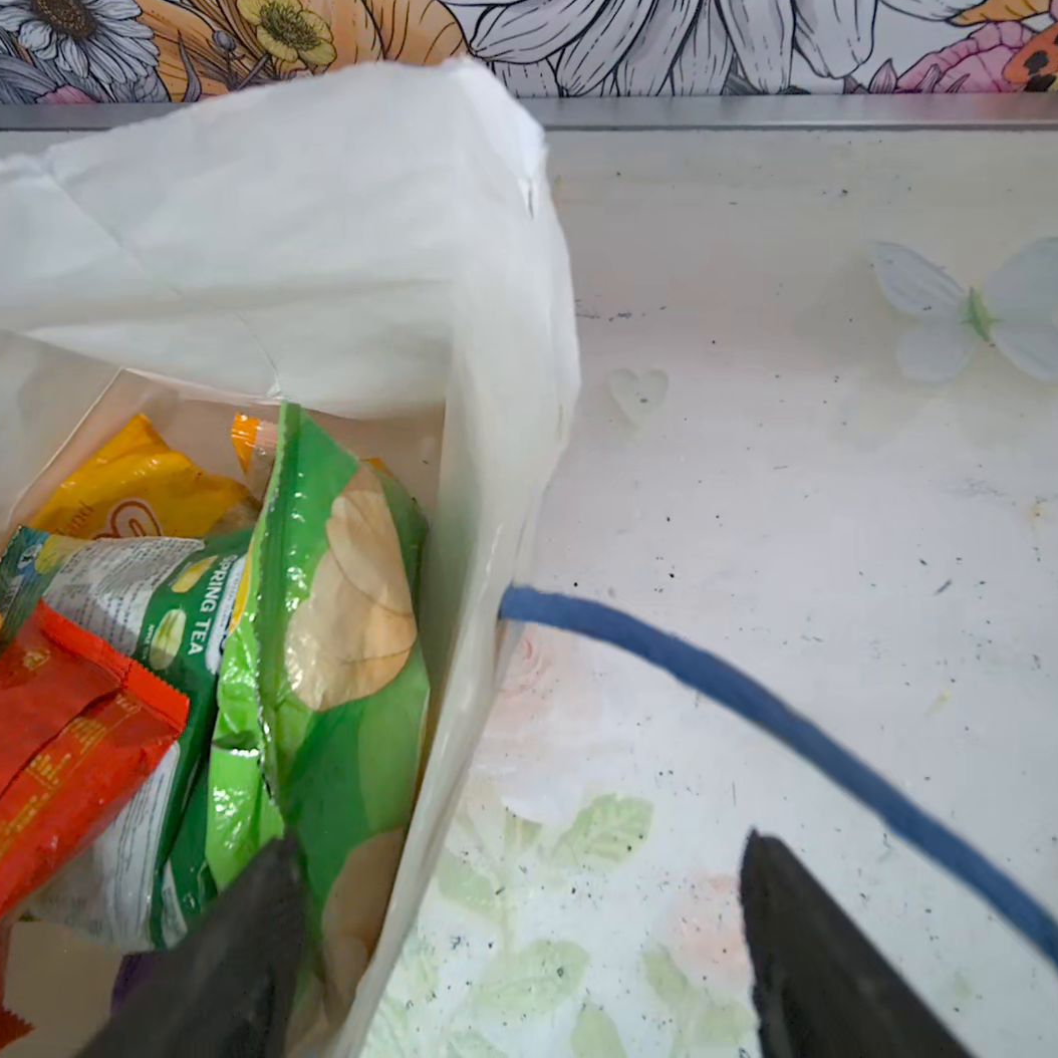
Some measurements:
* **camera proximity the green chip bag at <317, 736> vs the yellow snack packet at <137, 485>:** The green chip bag.
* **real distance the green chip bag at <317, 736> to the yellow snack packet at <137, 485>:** 19 cm.
